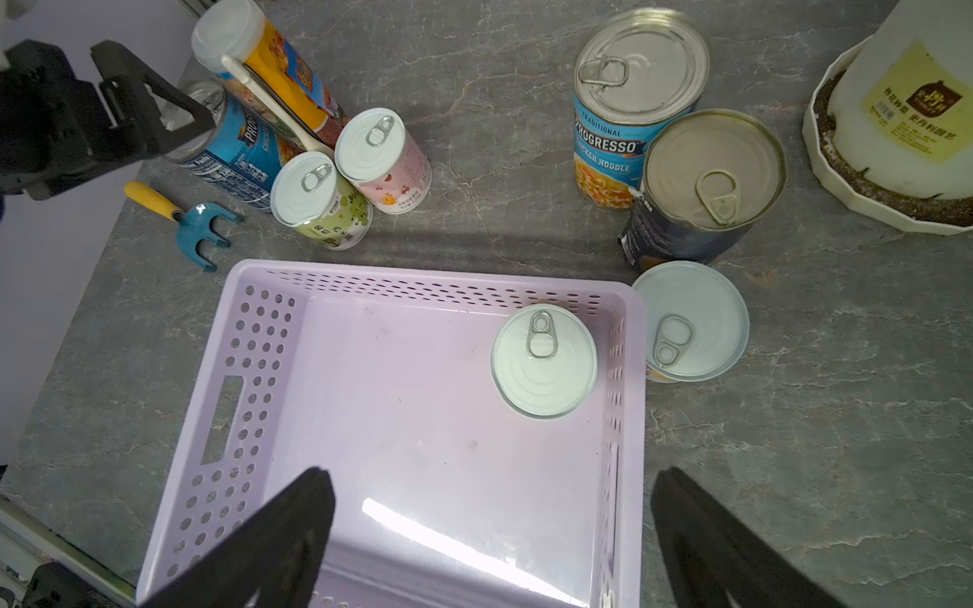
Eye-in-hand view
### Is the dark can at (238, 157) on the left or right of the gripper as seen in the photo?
Left.

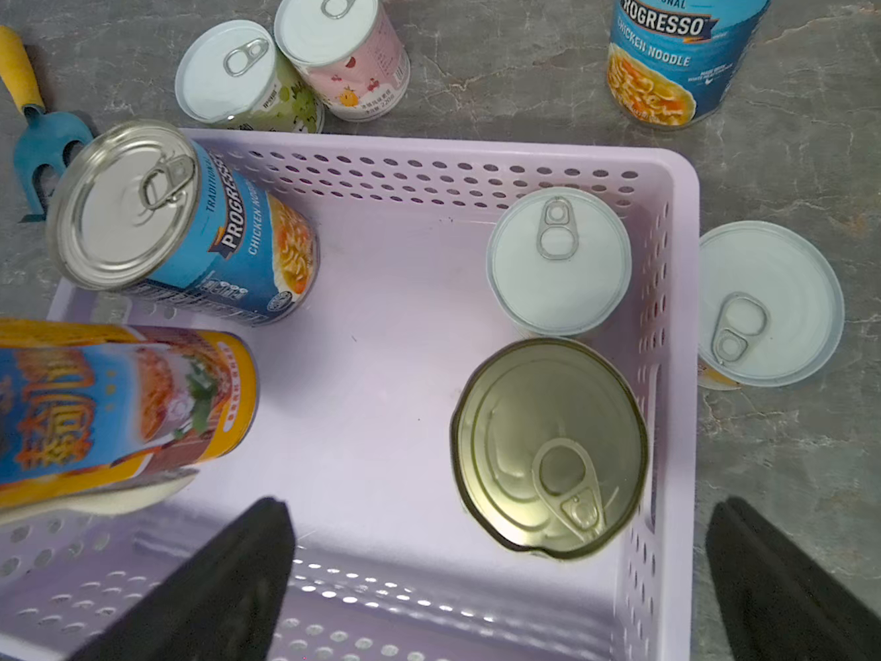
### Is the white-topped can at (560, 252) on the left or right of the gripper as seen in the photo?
Right.

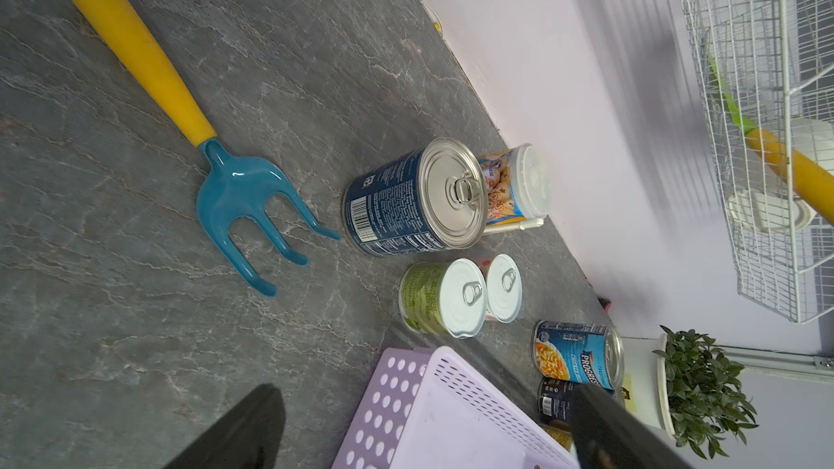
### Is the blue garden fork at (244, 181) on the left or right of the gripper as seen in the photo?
Left.

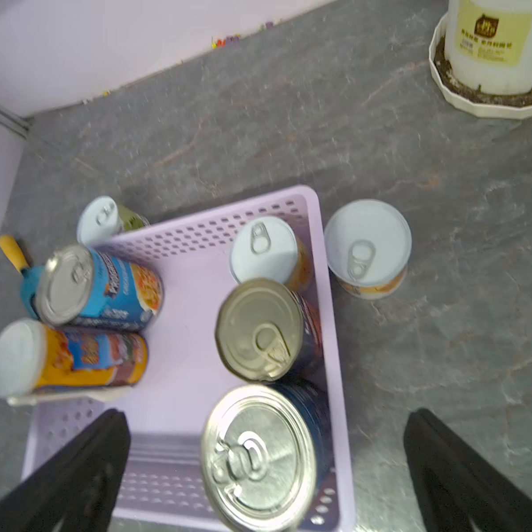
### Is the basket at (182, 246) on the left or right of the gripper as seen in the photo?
Left.

